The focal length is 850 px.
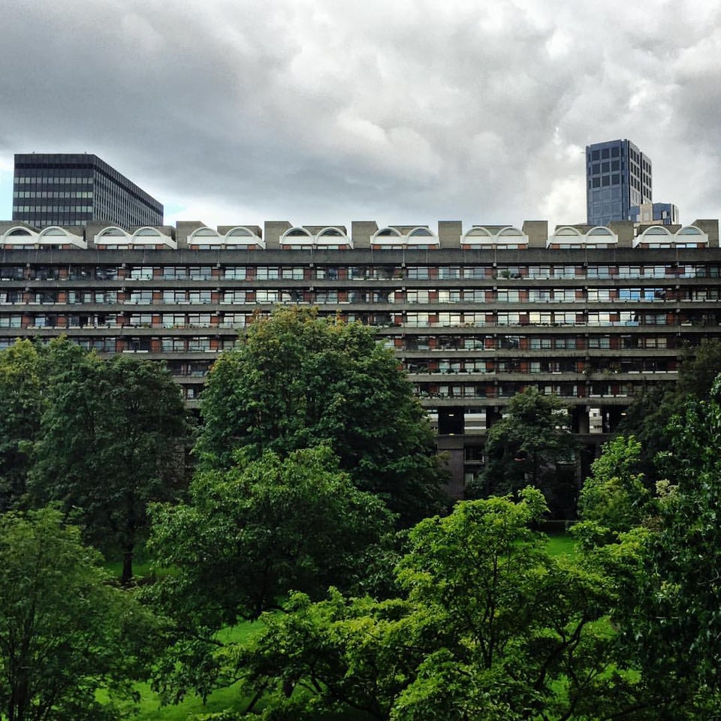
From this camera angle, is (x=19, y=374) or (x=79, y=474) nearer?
(x=79, y=474)

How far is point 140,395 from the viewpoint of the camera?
177 feet

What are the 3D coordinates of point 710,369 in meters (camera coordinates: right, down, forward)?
(27.14, 0.67, 65.81)

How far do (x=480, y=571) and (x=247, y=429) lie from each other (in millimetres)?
31259

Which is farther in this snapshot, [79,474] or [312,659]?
[79,474]

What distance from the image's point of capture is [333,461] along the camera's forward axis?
35812mm

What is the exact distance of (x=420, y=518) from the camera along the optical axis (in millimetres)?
49312

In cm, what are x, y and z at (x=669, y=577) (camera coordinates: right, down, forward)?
(646, 455, 1777)

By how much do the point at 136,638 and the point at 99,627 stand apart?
4.70ft

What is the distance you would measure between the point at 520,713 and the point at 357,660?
4.40 m

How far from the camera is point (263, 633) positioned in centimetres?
2402

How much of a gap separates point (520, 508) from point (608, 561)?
2.54 m

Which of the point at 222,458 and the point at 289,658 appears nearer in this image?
the point at 289,658

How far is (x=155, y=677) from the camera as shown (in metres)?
26.5

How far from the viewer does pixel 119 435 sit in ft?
175

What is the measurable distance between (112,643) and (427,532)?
924 cm

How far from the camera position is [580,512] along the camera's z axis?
158ft

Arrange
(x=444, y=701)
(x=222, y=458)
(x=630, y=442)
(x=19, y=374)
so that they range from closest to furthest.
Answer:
(x=444, y=701) → (x=630, y=442) → (x=222, y=458) → (x=19, y=374)

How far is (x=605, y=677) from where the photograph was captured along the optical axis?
2698cm

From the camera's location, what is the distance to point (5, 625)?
22266 millimetres

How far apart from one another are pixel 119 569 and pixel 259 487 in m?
33.2

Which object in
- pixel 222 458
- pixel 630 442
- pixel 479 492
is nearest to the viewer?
pixel 630 442

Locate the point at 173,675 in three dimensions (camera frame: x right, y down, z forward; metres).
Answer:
(-5.87, 9.91, 26.72)
